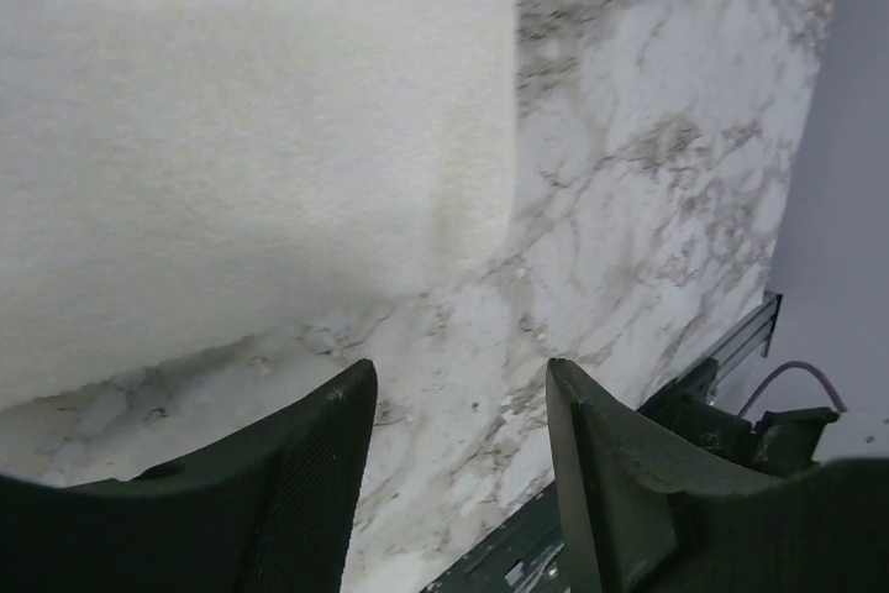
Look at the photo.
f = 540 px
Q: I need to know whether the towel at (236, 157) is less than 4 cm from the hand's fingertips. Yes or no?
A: No.
